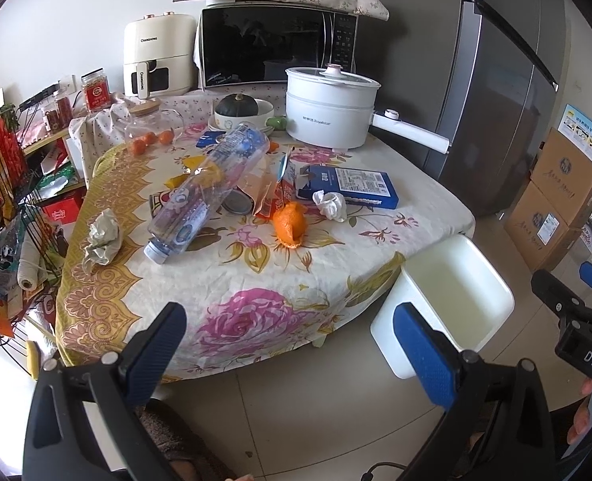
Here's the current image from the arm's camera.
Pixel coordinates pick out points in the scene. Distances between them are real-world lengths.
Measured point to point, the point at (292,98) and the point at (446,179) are 0.507 meters apart.
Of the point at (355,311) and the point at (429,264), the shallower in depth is the point at (355,311).
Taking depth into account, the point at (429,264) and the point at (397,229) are 0.204 meters apart.
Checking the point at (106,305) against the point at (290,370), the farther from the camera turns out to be the point at (290,370).
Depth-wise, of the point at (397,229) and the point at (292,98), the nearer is the point at (397,229).
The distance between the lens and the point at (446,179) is 0.630 meters.
